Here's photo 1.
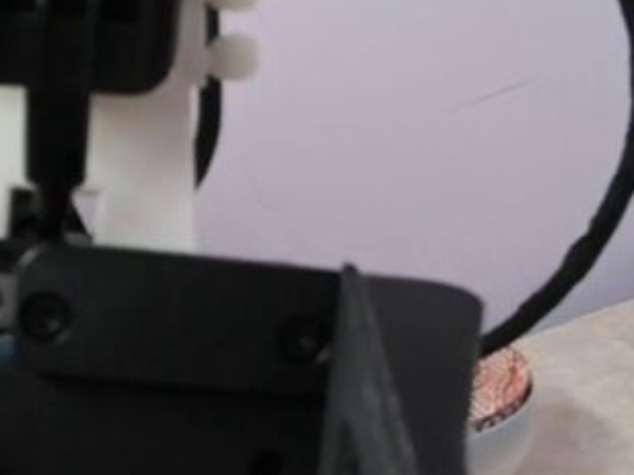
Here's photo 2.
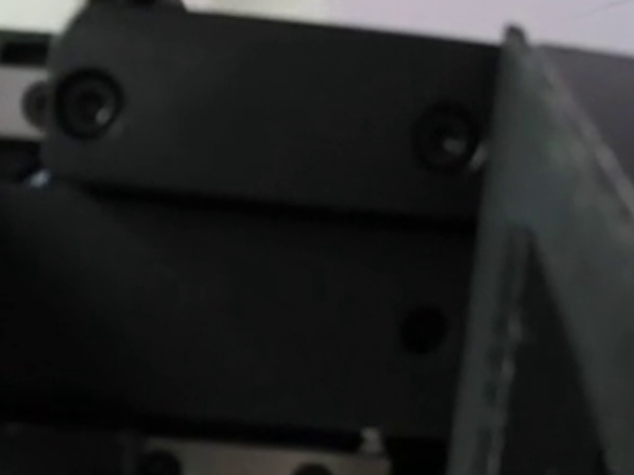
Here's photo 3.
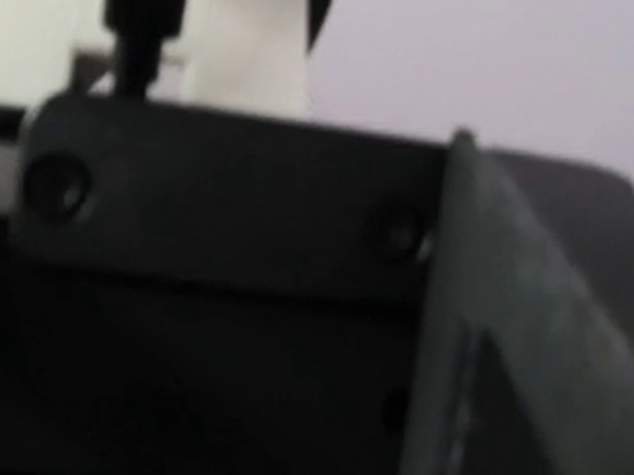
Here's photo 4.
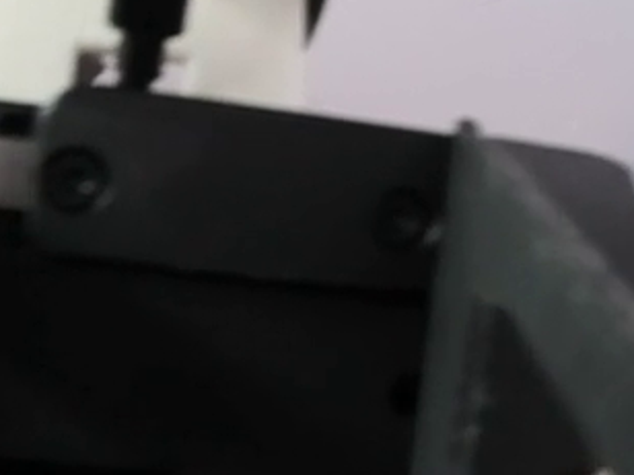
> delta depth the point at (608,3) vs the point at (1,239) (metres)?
0.610 m.
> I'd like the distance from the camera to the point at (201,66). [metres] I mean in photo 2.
0.109 m.
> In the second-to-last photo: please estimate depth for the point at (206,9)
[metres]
0.141 m.
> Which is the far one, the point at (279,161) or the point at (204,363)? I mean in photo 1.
The point at (279,161).
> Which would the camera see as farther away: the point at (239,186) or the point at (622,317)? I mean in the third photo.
The point at (239,186).
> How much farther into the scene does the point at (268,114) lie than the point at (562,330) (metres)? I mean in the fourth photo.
0.026 m.
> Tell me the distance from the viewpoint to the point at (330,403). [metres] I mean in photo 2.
0.121 m.
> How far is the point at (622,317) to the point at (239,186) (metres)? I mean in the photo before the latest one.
0.046 m.
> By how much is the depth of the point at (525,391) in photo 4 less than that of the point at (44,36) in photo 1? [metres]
0.040 m.
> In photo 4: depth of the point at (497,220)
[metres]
0.111 m.
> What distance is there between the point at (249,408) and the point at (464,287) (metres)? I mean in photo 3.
0.028 m.
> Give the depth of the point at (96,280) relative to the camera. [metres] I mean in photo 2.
0.116 m.
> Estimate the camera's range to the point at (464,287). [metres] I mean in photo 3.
0.108 m.
